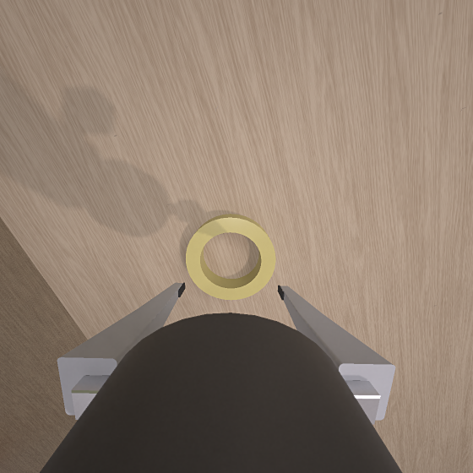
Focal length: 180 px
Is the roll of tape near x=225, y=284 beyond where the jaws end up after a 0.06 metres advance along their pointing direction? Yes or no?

yes

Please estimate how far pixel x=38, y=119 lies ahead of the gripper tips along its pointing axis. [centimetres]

about 8.5 centimetres

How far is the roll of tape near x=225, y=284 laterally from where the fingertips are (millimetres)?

left 11 millimetres

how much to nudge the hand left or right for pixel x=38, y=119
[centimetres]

left 21.4 centimetres

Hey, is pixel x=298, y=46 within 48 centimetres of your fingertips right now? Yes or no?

yes

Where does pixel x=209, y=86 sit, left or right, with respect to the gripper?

left

